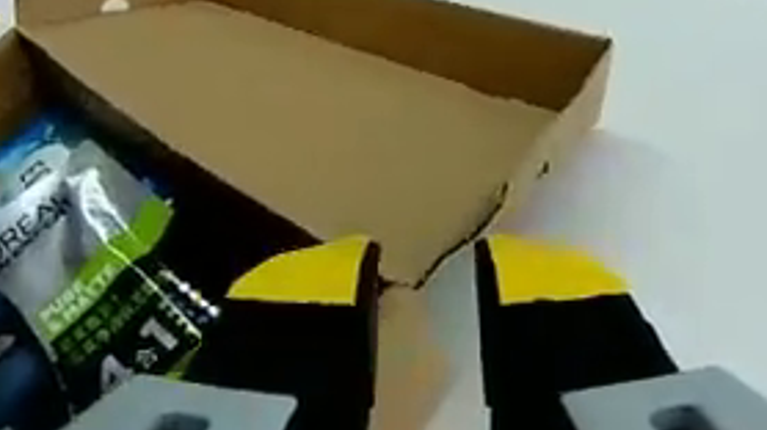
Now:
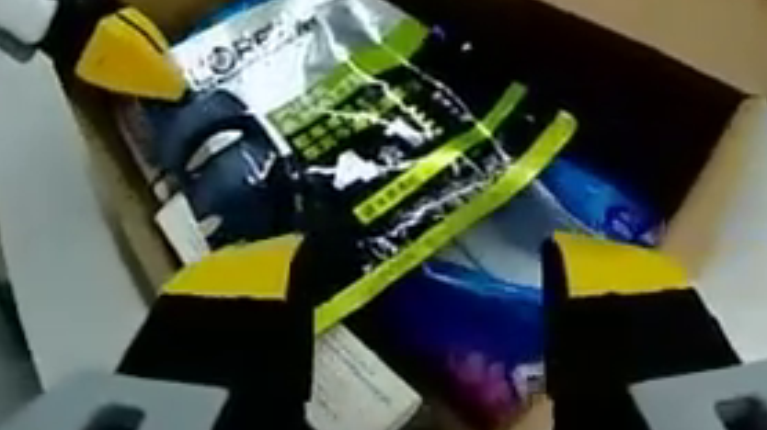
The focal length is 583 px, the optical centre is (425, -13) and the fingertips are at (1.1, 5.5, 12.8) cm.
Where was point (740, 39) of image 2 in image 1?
[450, 178]
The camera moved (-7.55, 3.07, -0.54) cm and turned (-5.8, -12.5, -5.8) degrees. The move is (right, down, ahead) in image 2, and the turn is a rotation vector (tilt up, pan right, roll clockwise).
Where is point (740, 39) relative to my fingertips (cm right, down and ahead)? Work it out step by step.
In image 1: (450, 178)
Lens distortion: too large to triangulate
Depth: about 19.2 cm
Right of the camera: about 11.6 cm
Down from the camera: about 1.9 cm
Offset = (right, down, depth) - fingertips = (11.6, 1.9, 19.2) - (1.1, 5.5, 12.8) = (10.5, -3.6, 6.4) cm
Is that point where the fingertips would close? no
